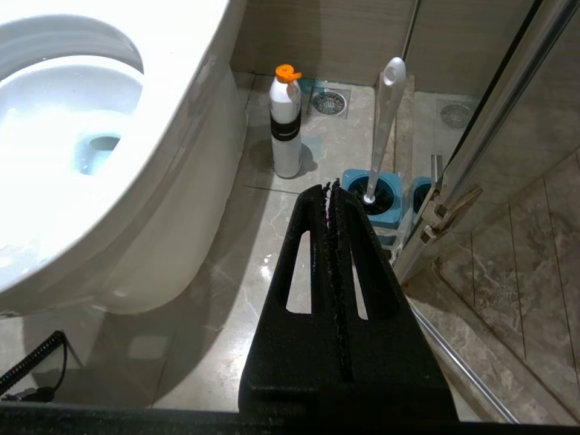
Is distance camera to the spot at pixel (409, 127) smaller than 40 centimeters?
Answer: No
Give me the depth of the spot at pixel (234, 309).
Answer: Approximately 74.0 centimeters.
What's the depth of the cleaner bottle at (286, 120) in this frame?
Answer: Close to 72.1 centimeters.
